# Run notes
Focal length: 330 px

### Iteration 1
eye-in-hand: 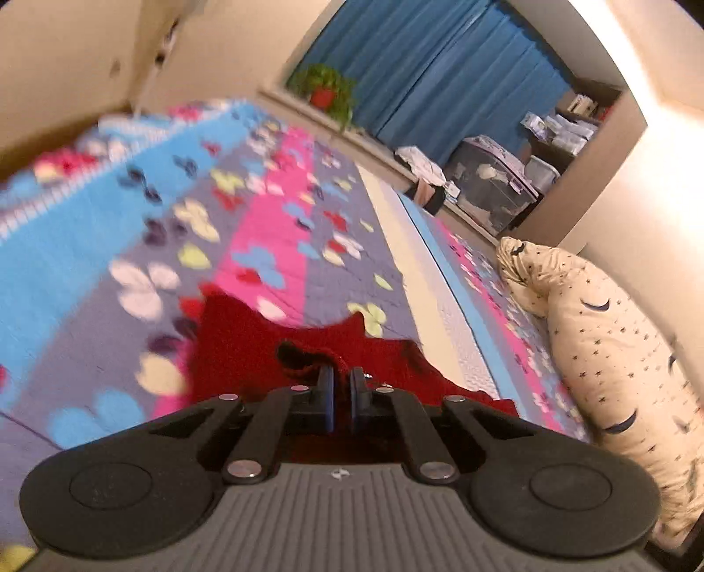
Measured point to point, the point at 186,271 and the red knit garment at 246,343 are 0.13 m apart.
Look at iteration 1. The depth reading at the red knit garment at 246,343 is 0.26 m.

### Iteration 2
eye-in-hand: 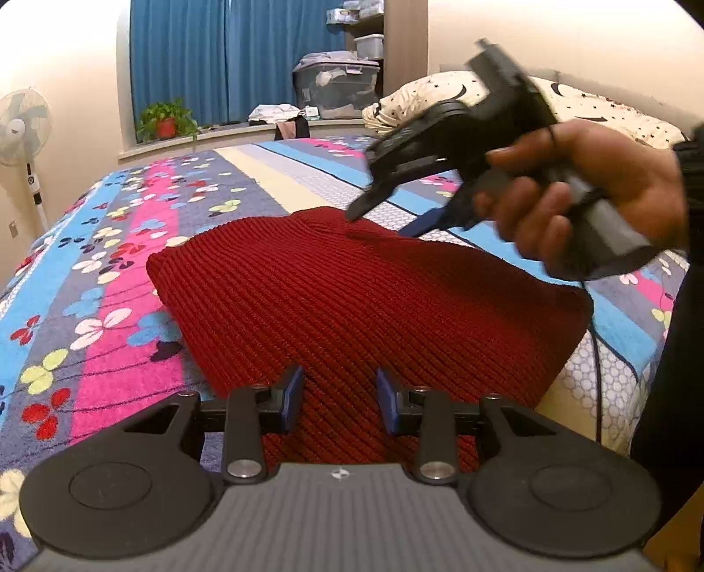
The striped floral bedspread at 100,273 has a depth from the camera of 0.42 m.
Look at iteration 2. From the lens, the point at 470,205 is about 0.25 m away.
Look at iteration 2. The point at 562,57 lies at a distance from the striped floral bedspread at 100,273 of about 2.24 m.
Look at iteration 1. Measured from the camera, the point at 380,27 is 1.80 m away.
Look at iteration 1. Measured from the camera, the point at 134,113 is 1.36 m away.
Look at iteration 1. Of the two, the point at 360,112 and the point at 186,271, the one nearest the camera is the point at 186,271.
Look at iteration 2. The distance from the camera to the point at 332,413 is 0.15 m.
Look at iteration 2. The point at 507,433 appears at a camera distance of 0.07 m.
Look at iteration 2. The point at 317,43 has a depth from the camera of 2.30 m.
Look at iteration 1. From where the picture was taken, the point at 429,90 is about 2.09 m away.
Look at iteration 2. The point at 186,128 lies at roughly 1.88 m from the camera.
